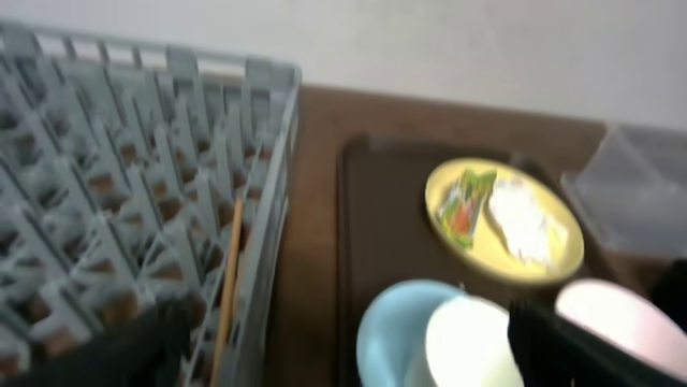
Say which is nearer to the lens: the point at (495, 118) or the point at (407, 295).

the point at (407, 295)

Say which is nearer to the lens: the point at (16, 257) or the point at (32, 142).

the point at (16, 257)

Say which is nearer to the lens: the point at (93, 108) or the point at (288, 148).

the point at (288, 148)

what depth is the point at (472, 291) at
Measure in mm.

342 millimeters

